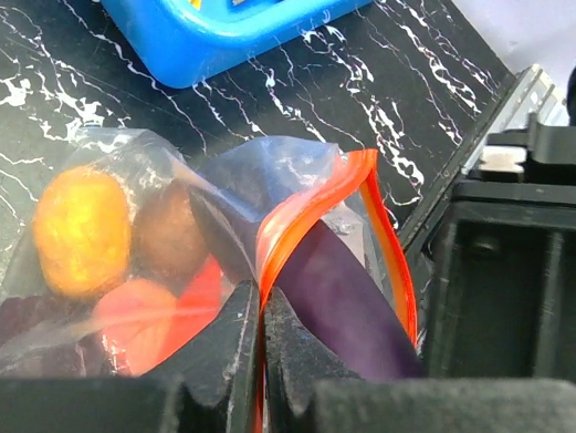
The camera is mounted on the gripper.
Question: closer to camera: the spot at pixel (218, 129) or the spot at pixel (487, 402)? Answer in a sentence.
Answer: Measured from the camera, the closer of the spot at pixel (218, 129) and the spot at pixel (487, 402) is the spot at pixel (487, 402).

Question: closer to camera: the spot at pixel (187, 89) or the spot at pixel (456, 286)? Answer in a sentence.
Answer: Measured from the camera, the closer of the spot at pixel (187, 89) and the spot at pixel (456, 286) is the spot at pixel (456, 286).

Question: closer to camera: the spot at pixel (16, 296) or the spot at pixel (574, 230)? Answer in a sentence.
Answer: Measured from the camera, the closer of the spot at pixel (16, 296) and the spot at pixel (574, 230) is the spot at pixel (574, 230).

